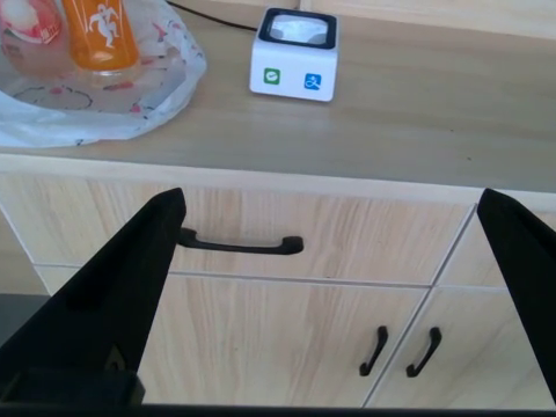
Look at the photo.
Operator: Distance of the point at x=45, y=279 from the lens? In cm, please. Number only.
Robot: 45.6
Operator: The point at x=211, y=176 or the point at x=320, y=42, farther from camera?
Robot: point at x=320, y=42
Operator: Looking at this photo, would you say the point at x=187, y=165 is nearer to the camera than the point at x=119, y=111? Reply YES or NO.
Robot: YES.
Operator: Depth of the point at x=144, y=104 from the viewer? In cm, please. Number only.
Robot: 36.3
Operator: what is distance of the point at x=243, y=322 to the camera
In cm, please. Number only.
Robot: 49.3
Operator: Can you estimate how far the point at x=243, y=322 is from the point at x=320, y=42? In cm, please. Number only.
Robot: 35.0
